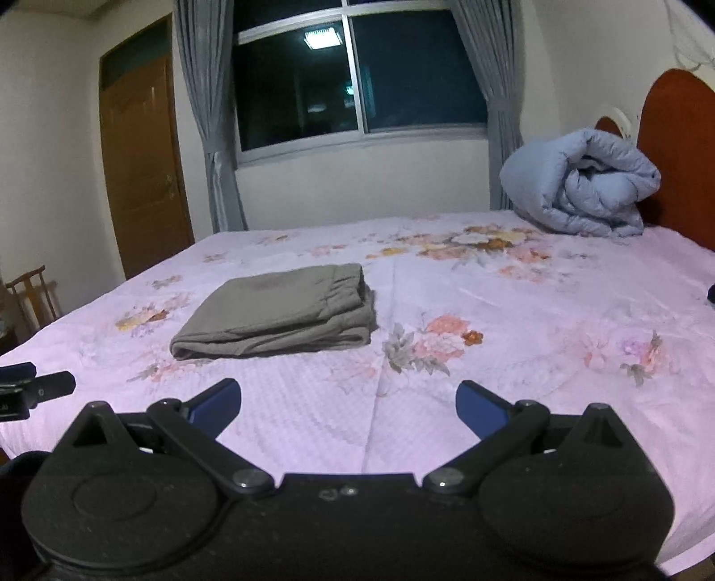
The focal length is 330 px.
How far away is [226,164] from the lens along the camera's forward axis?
1.756 metres

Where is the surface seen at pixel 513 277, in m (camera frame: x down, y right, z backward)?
(-0.052, 0.302, -0.570)

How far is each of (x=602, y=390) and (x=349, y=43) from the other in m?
2.084

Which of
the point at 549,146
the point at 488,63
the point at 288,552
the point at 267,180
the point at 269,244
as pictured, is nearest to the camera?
the point at 288,552

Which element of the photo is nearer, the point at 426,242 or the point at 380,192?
the point at 426,242

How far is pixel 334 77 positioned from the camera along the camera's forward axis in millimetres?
1634

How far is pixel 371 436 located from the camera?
0.268 metres

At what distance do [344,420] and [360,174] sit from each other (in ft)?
5.610

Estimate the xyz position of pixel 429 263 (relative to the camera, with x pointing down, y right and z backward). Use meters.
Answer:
(-0.089, 0.165, -0.696)

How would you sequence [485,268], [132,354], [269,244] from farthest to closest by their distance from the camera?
1. [269,244]
2. [485,268]
3. [132,354]

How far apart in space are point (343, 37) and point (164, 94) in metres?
1.234

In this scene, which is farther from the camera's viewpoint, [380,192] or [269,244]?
[380,192]

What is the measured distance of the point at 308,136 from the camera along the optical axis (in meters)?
1.791

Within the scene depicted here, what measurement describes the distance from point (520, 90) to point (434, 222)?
1.172 meters

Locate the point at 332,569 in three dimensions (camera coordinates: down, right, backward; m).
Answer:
(0.037, -0.003, -0.036)

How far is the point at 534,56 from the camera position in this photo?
1.316 m

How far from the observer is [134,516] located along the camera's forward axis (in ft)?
0.125

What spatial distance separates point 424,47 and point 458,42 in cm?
21.4

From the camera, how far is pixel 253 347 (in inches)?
16.29

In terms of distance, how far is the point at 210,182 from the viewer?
5.698 feet

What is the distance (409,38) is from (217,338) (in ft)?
6.555

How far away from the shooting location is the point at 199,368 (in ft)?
1.295

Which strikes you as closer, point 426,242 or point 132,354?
point 132,354
